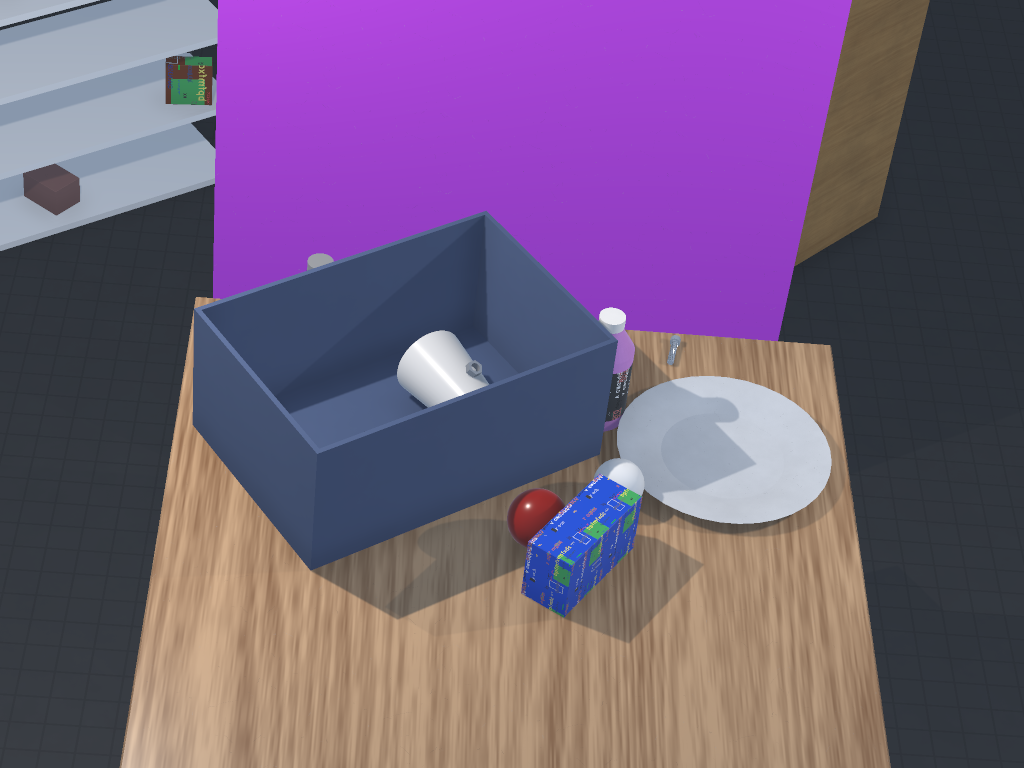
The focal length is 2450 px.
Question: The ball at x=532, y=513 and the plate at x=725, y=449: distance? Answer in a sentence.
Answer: I'd say 0.30 m.

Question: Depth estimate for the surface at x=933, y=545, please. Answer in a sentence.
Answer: The camera is 3.64 m from the surface at x=933, y=545.

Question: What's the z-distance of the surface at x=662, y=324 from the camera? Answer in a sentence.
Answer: The camera is 3.41 m from the surface at x=662, y=324.

